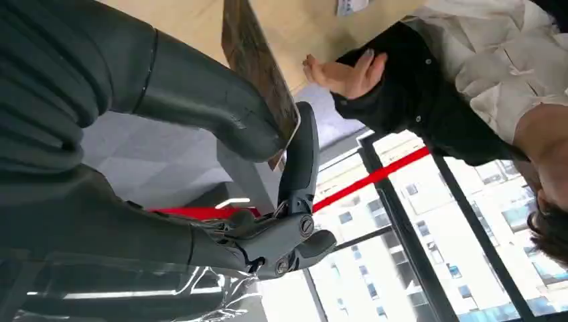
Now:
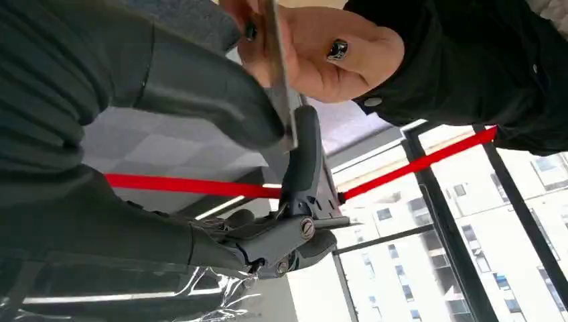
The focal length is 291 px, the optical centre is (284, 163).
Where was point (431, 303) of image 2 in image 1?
[394, 298]
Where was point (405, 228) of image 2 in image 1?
[367, 231]
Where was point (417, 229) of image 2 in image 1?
[378, 231]
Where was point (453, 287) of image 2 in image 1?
[412, 281]
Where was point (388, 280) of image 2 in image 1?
[354, 281]
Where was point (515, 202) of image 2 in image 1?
[459, 198]
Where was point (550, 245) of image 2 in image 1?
[490, 233]
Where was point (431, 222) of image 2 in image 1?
[389, 223]
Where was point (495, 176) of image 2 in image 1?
[441, 176]
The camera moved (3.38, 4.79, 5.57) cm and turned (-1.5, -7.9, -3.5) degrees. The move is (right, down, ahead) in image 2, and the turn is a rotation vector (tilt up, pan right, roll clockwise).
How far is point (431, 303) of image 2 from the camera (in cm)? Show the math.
Same point in image 1: (394, 298)
Lens distortion: small
Corrected for the turn = (394, 298) rotated by (1.5, 7.9, 3.5) degrees = (432, 305)
Shift in y = 305 - 303 = 2 px, too small to triangulate
Estimated depth ≈ 306.0 cm
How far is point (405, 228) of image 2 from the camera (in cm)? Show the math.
Same point in image 1: (367, 231)
Lens distortion: small
Corrected for the turn = (367, 231) rotated by (1.5, 7.9, 3.5) degrees = (407, 233)
Shift in y = 233 - 228 = 5 px, too small to triangulate
Estimated depth ≈ 337.2 cm
